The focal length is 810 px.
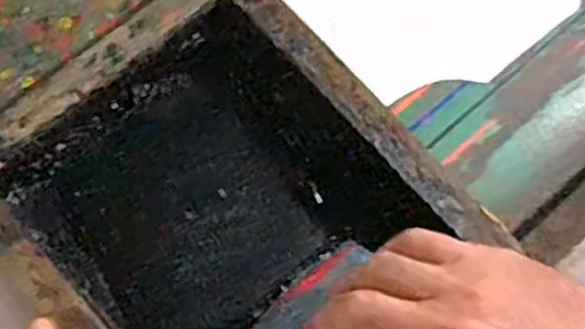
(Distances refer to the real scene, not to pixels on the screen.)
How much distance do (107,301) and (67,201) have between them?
69 millimetres

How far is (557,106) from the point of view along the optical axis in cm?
56.4

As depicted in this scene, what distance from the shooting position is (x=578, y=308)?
39.3cm

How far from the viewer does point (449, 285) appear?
1.293ft

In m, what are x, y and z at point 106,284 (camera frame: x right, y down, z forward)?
(-0.114, 0.074, 0.487)

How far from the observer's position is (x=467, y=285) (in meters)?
0.393

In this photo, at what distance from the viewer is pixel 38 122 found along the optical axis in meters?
0.474

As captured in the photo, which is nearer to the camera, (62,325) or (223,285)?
(62,325)

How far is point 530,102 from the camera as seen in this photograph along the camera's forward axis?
572mm

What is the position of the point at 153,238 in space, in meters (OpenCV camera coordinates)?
(-0.088, 0.047, 0.507)

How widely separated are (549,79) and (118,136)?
0.289 m

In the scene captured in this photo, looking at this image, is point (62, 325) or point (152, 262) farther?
point (152, 262)

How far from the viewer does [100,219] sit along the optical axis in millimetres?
500

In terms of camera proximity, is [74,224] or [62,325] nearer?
[62,325]

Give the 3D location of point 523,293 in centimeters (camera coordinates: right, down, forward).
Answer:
(10.6, 6.1, 39.3)

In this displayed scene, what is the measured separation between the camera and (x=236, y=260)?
0.508 meters

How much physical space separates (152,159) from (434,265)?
0.657 feet

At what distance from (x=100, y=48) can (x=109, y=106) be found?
4.3 cm

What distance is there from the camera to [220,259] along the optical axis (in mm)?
509

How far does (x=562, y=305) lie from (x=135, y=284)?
0.794 ft

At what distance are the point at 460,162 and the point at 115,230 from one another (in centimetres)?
23.1
